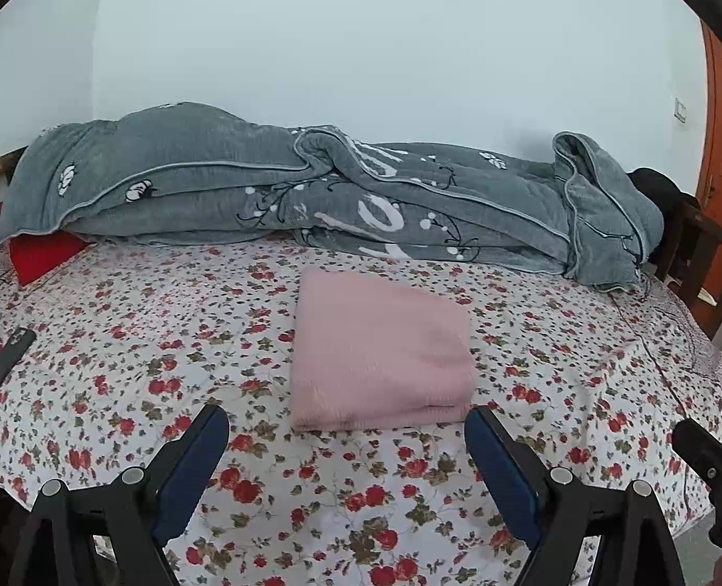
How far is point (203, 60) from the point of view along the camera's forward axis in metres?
0.698

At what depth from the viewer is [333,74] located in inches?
29.72

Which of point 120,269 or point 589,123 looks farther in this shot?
point 589,123

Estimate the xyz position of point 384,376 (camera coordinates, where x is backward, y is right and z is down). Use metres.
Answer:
(-0.284, 0.021, 0.074)

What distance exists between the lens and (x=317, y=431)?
0.286 m

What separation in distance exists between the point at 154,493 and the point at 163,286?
51.8 centimetres

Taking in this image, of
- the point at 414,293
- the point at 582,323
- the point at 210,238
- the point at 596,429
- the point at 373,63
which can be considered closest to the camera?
the point at 596,429

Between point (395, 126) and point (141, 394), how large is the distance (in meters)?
0.873

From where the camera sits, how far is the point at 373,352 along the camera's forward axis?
0.313m

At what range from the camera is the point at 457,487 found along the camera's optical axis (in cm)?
24.3

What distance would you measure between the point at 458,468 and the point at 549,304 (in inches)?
16.70

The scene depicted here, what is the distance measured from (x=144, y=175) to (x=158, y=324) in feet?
1.112

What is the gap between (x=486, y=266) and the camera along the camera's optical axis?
651mm

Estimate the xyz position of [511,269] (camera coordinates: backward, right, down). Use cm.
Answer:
(-65.2, 32.8, -5.5)

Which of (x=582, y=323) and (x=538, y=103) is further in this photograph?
(x=538, y=103)

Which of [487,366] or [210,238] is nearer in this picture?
[487,366]

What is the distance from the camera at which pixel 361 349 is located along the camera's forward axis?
0.317 metres

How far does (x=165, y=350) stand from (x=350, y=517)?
0.297m

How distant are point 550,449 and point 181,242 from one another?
29.72 inches

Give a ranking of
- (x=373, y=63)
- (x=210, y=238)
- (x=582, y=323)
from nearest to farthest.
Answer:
(x=582, y=323), (x=210, y=238), (x=373, y=63)

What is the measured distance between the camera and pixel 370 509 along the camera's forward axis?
228 mm

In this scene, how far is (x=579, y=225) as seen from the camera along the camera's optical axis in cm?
60.7

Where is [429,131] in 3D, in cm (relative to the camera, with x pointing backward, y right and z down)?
(-84.0, 19.9, -46.9)
